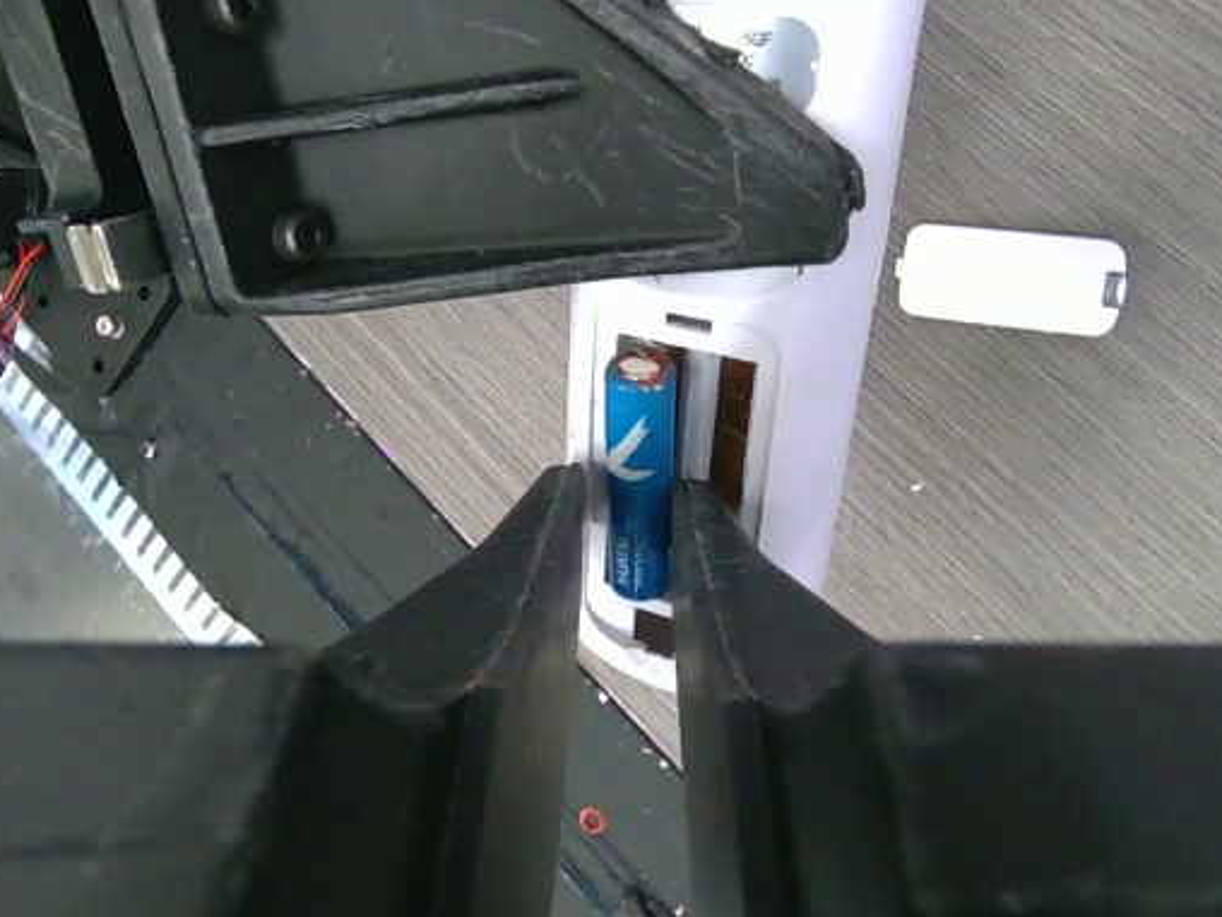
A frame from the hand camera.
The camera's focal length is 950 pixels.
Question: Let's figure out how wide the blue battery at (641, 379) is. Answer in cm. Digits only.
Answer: 1

